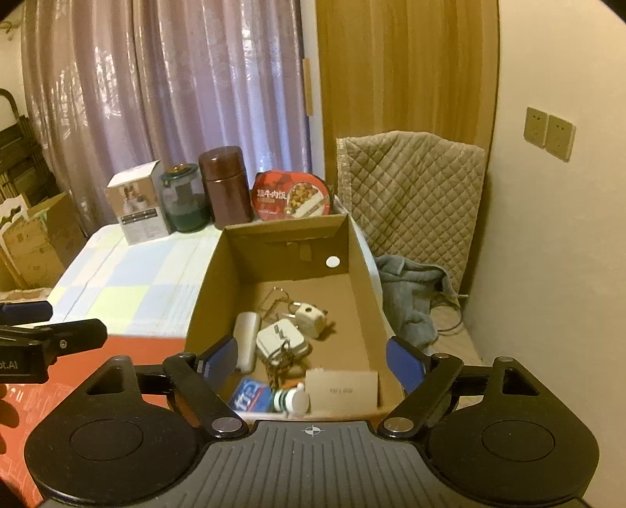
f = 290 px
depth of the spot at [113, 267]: 64.4 cm
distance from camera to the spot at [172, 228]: 74.8 cm
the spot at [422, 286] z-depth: 84.1 cm
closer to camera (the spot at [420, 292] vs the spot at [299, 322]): the spot at [299, 322]
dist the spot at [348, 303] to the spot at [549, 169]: 58.0 cm
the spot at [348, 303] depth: 50.6 cm
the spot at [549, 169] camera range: 49.1 cm
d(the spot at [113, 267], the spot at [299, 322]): 54.4 cm
